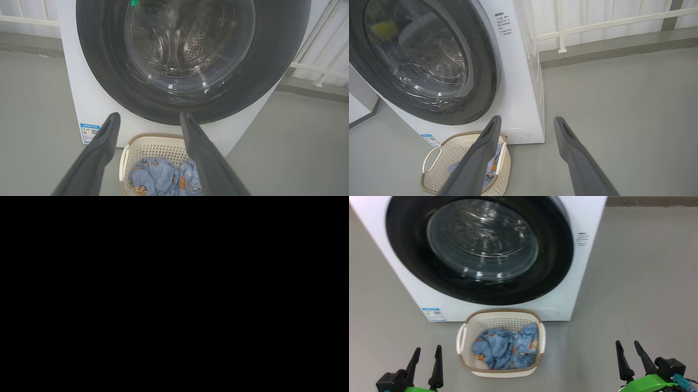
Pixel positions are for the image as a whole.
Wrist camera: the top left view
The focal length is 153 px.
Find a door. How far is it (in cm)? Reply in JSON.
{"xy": [102, 43], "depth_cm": 33.3}
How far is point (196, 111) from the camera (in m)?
0.422
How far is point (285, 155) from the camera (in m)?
0.673
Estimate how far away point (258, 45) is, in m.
0.337
